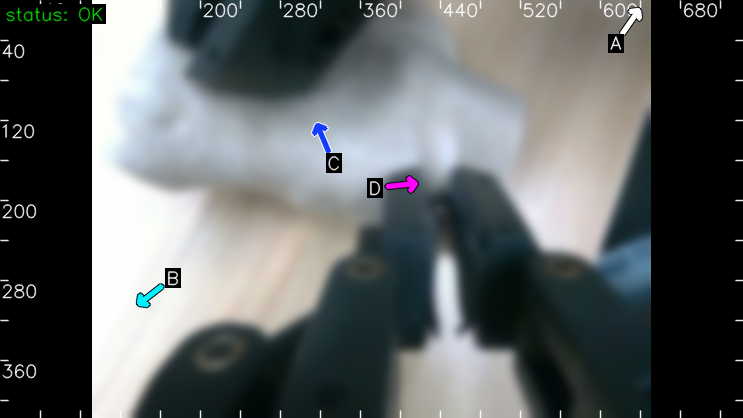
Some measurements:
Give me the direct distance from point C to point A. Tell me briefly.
Straight-line distance, point C to point A: 0.132 m.
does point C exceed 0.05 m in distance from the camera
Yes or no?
yes
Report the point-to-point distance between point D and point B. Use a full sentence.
Going straight from point D to point B covers 0.080 m.
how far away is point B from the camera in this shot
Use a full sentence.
From where the picture was taken, point B is about 0.112 m away.
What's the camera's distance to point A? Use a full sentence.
From the look of it, point A is 0.142 m from the camera.
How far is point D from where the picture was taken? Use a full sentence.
From the look of it, point D is 0.083 m from the camera.
